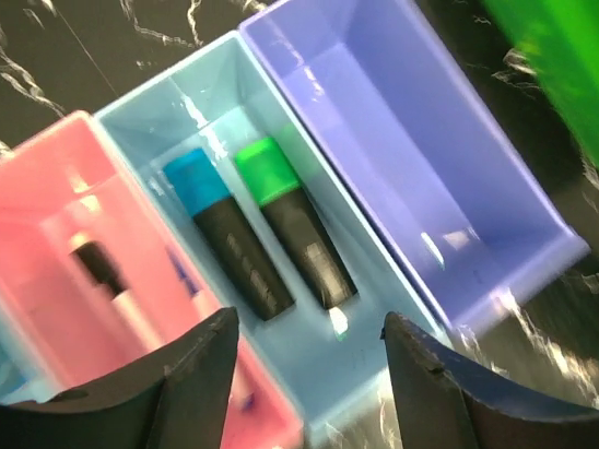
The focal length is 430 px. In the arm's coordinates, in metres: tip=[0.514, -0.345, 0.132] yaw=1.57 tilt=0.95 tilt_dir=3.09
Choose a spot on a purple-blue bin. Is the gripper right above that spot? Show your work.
Purple-blue bin: at (462, 215)
Spot straight below the gripper: (299, 313)
Gap right in the picture ≈ 0.100 m
Gap up in the picture ≈ 0.061 m
Picture right, in the arm's axes = (cos(yaw), sin(yaw)) = (cos(1.57), sin(1.57)) = (0.001, 1.000)
Picture up, in the arm's axes = (-sin(yaw), cos(yaw)) = (-1.000, 0.001)
Move = gap right * picture right + gap up * picture up = 0.100 * (0.001, 1.000) + 0.061 * (-1.000, 0.001) = (-0.061, 0.100) m
Target = tip + move = (0.514, -0.345) + (-0.061, 0.100) = (0.453, -0.245) m
Length of the move = sqrt((-0.061)^2 + 0.100^2) = 0.117 m
Lined up (within 0.02 m)? 0.117 >= 0.02, so no
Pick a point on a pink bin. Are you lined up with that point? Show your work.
Pink bin: at (65, 186)
Spot straight below the gripper: (299, 313)
Gap right in the picture ≈ -0.126 m
Gap up in the picture ≈ 0.066 m
Picture right, in the arm's axes = (cos(yaw), sin(yaw)) = (cos(1.57), sin(1.57)) = (0.001, 1.000)
Picture up, in the arm's axes = (-sin(yaw), cos(yaw)) = (-1.000, 0.001)
Move = gap right * picture right + gap up * picture up = -0.126 * (0.001, 1.000) + 0.066 * (-1.000, 0.001) = (-0.066, -0.126) m
Target = tip + move = (0.514, -0.345) + (-0.066, -0.126) = (0.448, -0.471) m
Length of the move = sqrt((-0.066)^2 + (-0.126)^2) = 0.142 m
Lined up (within 0.02 m)? 0.142 >= 0.02, so no
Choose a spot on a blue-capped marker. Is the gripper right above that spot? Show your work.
Blue-capped marker: at (198, 185)
Spot straight below the gripper: (299, 313)
Gap right in the picture ≈ -0.058 m
Gap up in the picture ≈ 0.070 m
Picture right, in the arm's axes = (cos(yaw), sin(yaw)) = (cos(1.57), sin(1.57)) = (0.001, 1.000)
Picture up, in the arm's axes = (-sin(yaw), cos(yaw)) = (-1.000, 0.001)
Move = gap right * picture right + gap up * picture up = -0.058 * (0.001, 1.000) + 0.070 * (-1.000, 0.001) = (-0.070, -0.058) m
Target = tip + move = (0.514, -0.345) + (-0.070, -0.058) = (0.444, -0.403) m
Length of the move = sqrt((-0.070)^2 + (-0.058)^2) = 0.091 m
Lined up (within 0.02 m)? 0.091 >= 0.02, so no
